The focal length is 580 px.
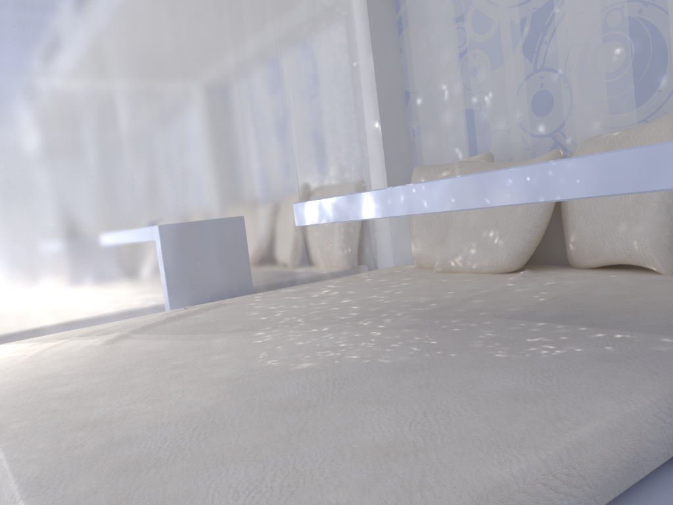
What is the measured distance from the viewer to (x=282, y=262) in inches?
111

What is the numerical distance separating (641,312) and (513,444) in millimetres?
782

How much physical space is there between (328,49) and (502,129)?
99 cm

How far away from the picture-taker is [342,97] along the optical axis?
10.1 feet

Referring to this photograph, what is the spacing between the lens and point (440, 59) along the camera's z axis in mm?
2968

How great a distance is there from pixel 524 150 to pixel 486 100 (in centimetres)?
33

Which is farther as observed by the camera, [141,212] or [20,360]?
[141,212]

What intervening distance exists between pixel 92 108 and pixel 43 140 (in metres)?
0.23

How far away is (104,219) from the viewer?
7.76 ft

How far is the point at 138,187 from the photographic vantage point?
2.45 m

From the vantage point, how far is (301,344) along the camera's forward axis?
4.45 ft

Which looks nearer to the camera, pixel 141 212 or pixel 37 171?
pixel 37 171

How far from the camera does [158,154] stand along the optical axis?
2.48 meters

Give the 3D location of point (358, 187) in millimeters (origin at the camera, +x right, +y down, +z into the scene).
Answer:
(117, -345, 3106)

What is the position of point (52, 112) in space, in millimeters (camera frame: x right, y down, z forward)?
(-1102, -545, 2264)

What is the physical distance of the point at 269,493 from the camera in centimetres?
66

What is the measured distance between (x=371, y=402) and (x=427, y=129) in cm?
240

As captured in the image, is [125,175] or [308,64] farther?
[308,64]

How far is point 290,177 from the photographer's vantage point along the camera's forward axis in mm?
2861

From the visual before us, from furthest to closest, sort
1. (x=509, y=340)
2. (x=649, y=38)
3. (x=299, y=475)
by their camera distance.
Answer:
(x=649, y=38)
(x=509, y=340)
(x=299, y=475)

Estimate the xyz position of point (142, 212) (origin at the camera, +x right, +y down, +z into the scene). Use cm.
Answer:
(-82, -17, 247)

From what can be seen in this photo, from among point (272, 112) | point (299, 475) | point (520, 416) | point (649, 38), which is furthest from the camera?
point (272, 112)

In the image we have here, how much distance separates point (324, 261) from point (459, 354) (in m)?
1.85
